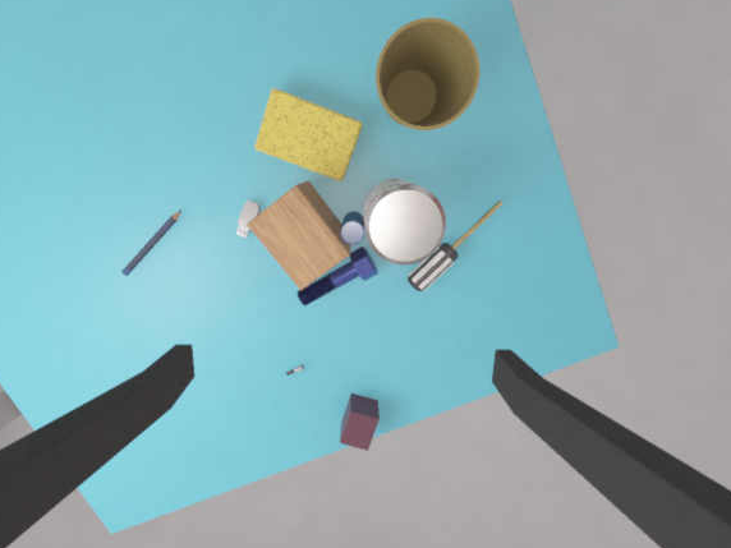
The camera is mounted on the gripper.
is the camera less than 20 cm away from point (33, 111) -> no
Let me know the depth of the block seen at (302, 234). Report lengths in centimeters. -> Around 35.3 cm.
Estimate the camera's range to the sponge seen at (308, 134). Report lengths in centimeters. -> About 38.7 cm.
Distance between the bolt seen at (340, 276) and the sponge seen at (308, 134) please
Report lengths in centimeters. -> They're about 15.0 cm apart.
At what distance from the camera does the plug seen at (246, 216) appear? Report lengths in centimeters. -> Estimated at 42.7 cm.
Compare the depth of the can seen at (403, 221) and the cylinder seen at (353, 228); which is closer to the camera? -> Pretty sure it's the can.
